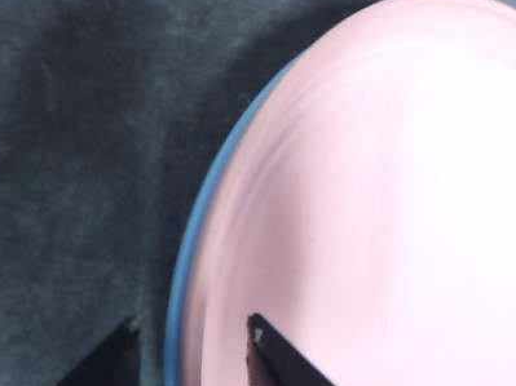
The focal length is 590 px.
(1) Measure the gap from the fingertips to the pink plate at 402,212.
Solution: 10.0 cm
